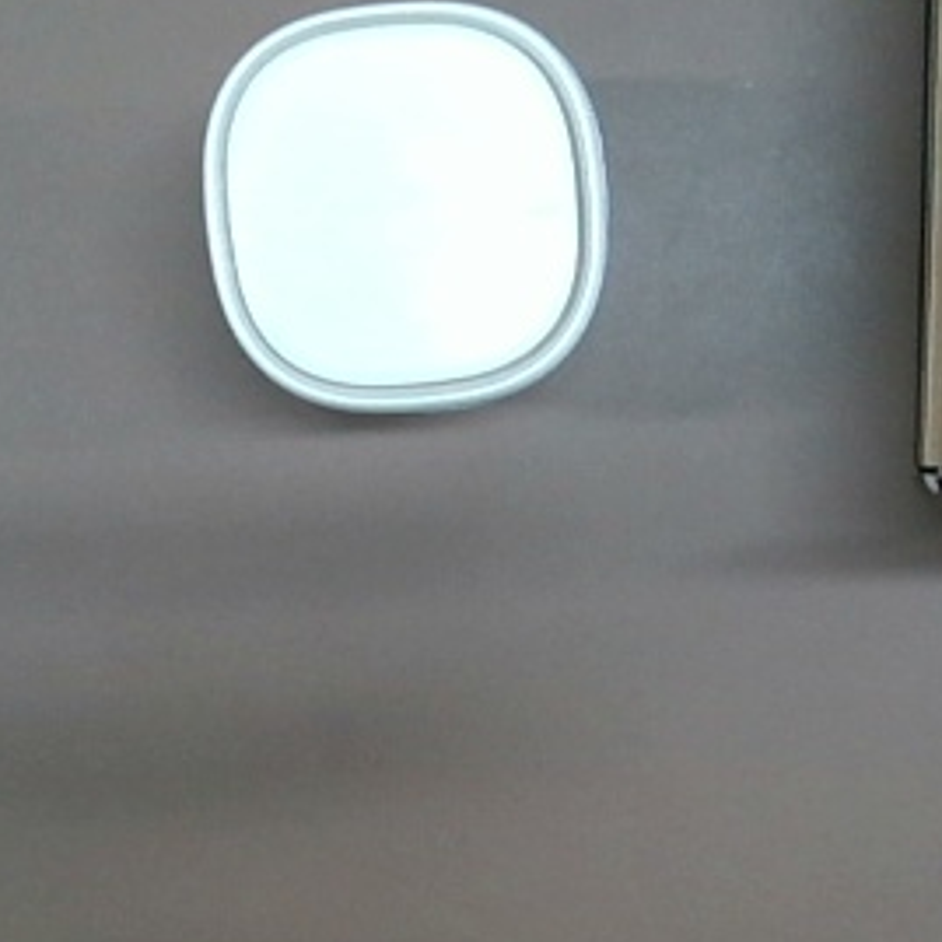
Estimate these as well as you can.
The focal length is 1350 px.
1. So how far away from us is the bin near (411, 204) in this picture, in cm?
Approx. 44.2 cm
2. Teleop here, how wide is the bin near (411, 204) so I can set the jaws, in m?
Approx. 0.132 m
